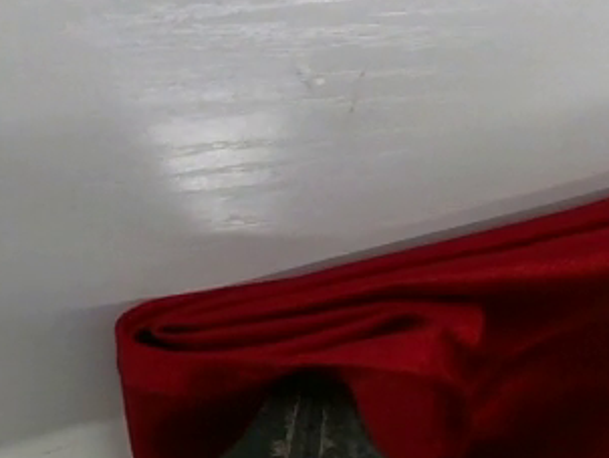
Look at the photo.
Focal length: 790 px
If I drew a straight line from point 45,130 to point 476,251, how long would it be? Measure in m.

approximately 0.087 metres

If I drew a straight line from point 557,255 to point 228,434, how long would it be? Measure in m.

approximately 0.078 metres

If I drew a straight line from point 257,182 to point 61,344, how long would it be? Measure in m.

approximately 0.044 metres

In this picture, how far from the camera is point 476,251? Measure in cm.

approximately 16.2 centimetres

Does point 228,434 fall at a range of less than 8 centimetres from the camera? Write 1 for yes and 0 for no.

0

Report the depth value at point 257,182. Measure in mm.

approximately 139 millimetres

